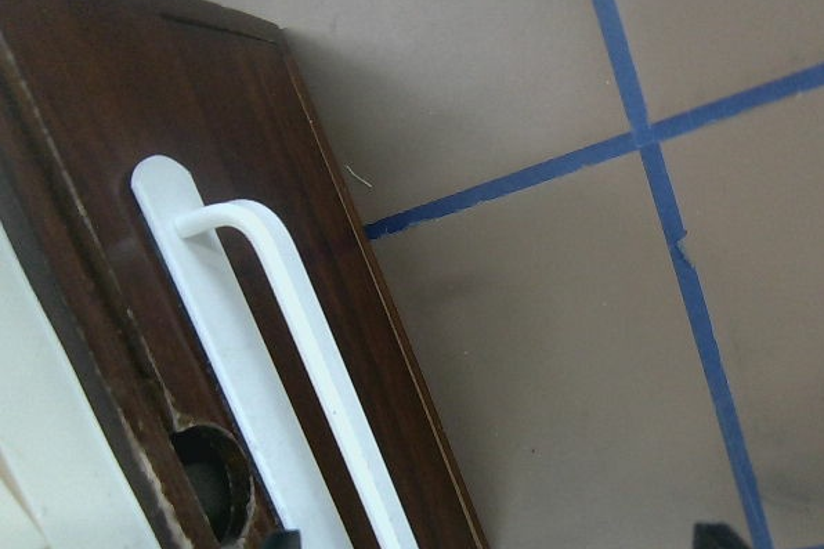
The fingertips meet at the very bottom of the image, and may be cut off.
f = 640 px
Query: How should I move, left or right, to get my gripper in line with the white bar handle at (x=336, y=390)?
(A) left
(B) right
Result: A
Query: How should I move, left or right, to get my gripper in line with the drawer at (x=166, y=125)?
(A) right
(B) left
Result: B
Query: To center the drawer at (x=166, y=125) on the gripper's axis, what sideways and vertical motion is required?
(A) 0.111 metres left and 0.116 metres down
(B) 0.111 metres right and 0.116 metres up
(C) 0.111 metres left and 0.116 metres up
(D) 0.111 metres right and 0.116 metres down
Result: C
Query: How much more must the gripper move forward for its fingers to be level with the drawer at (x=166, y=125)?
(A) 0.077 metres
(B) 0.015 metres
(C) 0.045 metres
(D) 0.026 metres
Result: A
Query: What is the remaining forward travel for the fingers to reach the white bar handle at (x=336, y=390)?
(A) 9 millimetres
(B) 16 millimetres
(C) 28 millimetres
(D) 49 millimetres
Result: D
